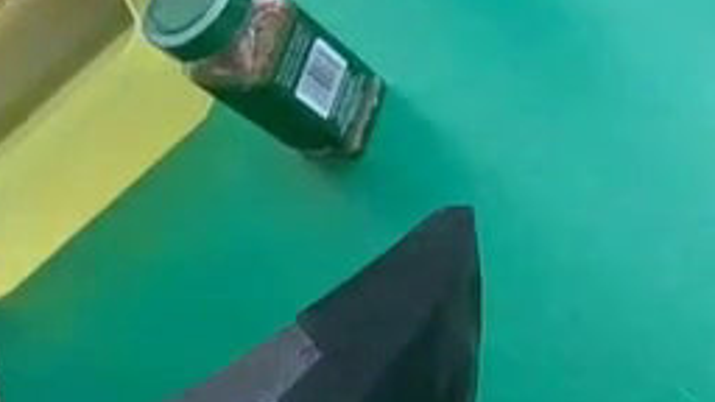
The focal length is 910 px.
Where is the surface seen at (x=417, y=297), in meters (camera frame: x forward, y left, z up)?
(0.081, -0.006, -0.008)

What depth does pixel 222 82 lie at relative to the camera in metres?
0.382

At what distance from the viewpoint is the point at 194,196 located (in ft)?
1.597

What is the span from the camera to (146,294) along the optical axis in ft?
1.571

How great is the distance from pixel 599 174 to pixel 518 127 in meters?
0.047

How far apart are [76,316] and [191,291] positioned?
0.237 ft

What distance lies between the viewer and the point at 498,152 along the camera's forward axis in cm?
39.1

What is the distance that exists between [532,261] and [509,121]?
6.7cm

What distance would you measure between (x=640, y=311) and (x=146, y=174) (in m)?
0.288

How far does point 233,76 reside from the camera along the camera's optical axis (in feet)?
1.239

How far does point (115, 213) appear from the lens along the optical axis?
515mm

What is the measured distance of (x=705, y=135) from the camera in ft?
1.112

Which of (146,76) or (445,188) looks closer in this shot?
(445,188)

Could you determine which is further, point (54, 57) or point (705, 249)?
point (54, 57)

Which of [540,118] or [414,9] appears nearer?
[540,118]

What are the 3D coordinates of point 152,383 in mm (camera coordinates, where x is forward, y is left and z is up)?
(454, 90, -82)

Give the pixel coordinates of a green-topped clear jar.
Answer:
(269, 62)

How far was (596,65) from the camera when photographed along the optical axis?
379 millimetres
